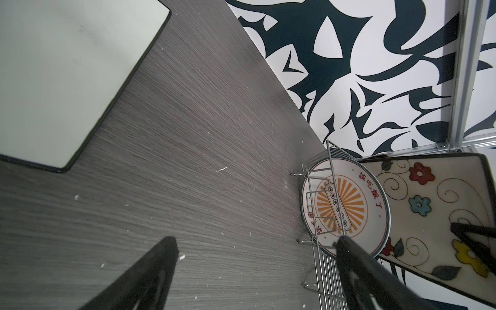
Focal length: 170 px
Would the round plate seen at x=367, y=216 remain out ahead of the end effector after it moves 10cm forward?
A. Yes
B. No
A
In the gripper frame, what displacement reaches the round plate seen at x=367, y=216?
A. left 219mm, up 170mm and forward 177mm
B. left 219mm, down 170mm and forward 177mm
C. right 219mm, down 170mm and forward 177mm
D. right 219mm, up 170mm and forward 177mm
C
